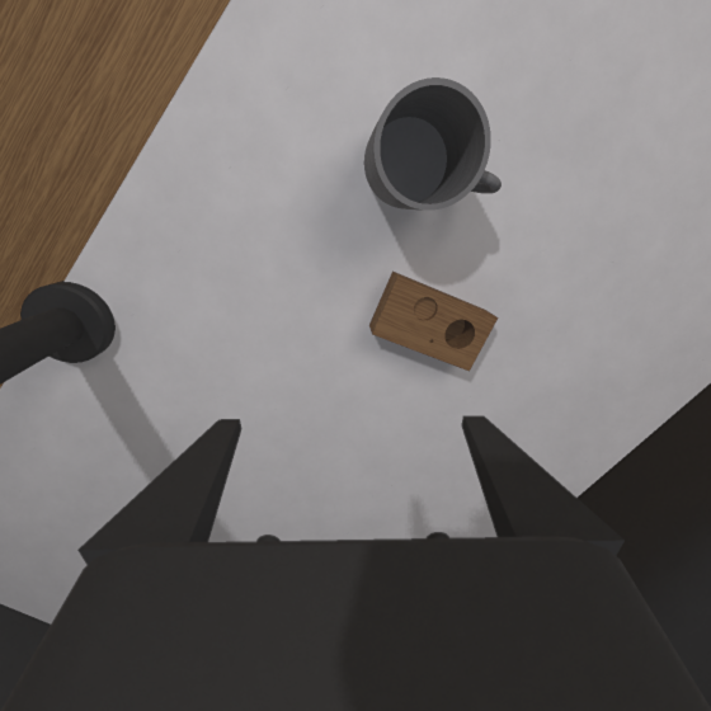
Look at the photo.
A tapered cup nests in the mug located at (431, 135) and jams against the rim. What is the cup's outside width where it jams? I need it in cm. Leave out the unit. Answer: 8.4
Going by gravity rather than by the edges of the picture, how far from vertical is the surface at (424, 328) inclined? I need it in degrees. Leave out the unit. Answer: 90
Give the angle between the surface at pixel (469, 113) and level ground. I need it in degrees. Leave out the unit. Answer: 90
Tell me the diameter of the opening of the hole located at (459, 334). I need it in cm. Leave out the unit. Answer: 3.5
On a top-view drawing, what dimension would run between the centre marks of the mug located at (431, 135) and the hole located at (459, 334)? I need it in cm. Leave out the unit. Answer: 18.9
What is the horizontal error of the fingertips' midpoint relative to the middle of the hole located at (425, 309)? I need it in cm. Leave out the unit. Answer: 10.4
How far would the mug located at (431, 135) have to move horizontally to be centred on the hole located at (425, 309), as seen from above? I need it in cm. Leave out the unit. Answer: 15.0
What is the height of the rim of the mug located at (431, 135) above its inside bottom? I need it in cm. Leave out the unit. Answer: 10.6
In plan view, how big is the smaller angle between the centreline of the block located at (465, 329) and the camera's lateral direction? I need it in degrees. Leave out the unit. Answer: 22
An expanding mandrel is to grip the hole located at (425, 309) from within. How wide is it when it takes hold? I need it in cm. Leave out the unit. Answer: 2.7
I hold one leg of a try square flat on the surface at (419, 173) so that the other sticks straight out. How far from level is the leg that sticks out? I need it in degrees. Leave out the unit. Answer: 90
